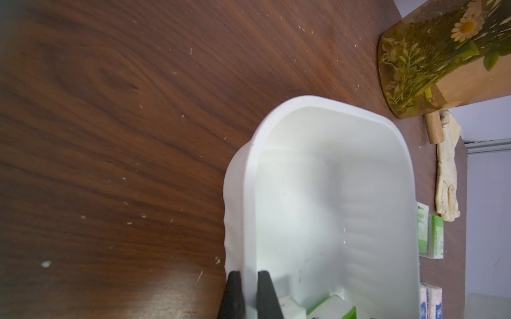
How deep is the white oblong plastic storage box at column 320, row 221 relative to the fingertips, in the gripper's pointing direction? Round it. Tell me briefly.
Looks like 8cm.
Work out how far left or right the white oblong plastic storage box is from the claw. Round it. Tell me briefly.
7cm right, roughly.
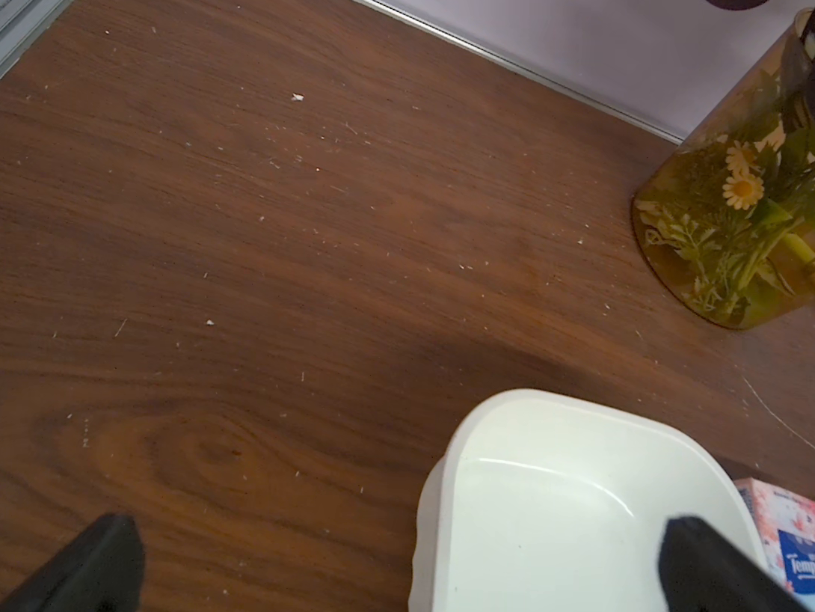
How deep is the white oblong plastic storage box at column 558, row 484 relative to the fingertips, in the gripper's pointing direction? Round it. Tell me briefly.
Looks like 13cm.
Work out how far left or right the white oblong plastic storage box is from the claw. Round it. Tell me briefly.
8cm right, roughly.
